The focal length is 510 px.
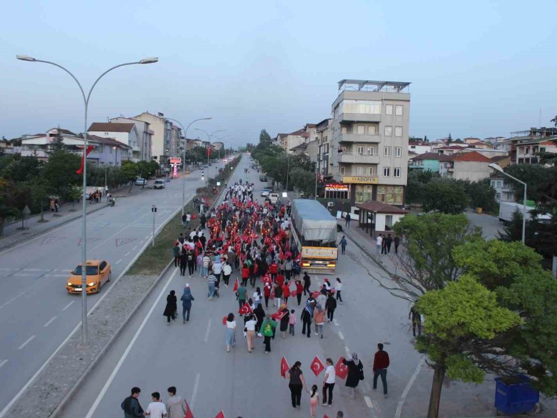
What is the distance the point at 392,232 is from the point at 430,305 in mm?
29231

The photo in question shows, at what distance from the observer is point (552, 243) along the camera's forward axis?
2384 centimetres

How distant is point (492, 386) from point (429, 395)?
1845 millimetres

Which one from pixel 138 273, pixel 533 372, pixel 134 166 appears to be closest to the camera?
pixel 533 372

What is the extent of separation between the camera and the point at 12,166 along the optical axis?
6078cm

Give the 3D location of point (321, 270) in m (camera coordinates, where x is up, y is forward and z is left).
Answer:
(-3.15, 26.08, -2.19)

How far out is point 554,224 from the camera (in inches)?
942

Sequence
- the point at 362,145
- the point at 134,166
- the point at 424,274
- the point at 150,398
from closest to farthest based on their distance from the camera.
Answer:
the point at 150,398, the point at 424,274, the point at 362,145, the point at 134,166

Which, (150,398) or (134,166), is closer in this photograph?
(150,398)

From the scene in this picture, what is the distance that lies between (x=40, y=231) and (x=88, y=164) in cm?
3206

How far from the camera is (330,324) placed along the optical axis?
17355 mm

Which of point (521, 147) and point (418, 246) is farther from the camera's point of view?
point (521, 147)

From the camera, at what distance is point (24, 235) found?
33460 millimetres

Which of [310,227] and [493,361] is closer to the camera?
[493,361]

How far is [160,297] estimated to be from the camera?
66.1ft

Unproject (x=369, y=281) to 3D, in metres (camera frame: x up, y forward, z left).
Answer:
(-3.49, 24.64, -4.36)

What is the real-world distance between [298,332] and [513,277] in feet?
26.7

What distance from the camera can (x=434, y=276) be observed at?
11592 mm

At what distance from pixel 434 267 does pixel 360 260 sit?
1836 centimetres

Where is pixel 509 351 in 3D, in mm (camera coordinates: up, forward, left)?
(-2526, 9072, -4080)

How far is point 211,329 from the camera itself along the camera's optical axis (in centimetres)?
1622

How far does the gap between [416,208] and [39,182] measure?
4314 centimetres

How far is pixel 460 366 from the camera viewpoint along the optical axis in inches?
350
